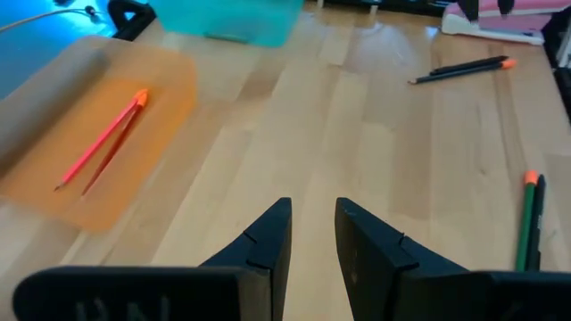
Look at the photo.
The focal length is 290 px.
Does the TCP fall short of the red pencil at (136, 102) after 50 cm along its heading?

no

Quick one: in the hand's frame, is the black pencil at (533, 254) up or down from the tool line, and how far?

down 5.3 in

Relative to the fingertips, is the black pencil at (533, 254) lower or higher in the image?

lower

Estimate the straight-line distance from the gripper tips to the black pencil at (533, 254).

roughly 12.5 in

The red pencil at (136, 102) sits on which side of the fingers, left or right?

left

